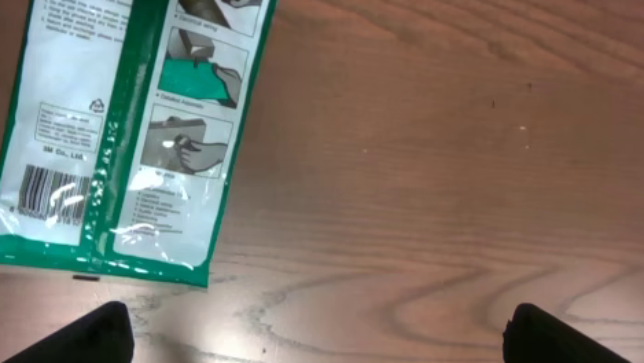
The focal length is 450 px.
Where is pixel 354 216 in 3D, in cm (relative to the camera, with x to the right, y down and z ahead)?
(2.5, 2.7, 34.8)

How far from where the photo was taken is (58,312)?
296mm

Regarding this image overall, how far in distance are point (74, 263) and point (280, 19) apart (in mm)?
206

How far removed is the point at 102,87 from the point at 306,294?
0.207 metres

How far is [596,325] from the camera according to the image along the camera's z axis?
0.463m

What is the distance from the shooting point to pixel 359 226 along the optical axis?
0.352 m

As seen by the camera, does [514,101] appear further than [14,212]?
Yes

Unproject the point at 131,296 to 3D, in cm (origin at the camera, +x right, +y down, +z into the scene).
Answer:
(-13.3, 7.9, 30.8)

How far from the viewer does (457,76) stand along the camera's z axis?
0.349 m

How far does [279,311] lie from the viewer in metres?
0.346

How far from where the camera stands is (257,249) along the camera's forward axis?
12.97 inches

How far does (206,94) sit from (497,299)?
1.031 feet

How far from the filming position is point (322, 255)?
347mm

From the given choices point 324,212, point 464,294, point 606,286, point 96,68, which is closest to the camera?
point 96,68

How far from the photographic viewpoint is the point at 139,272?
293 millimetres

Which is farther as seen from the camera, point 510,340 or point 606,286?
point 606,286

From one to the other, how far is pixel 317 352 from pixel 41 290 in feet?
0.679

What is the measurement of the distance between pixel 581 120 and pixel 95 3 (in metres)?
0.393

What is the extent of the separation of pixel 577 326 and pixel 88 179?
46.4 centimetres

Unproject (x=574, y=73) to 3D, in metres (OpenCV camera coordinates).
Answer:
(0.218, -0.093, 0.383)

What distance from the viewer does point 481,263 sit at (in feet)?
1.304

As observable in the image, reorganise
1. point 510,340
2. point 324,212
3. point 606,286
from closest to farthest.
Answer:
point 510,340 < point 324,212 < point 606,286

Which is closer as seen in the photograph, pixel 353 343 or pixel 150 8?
pixel 150 8
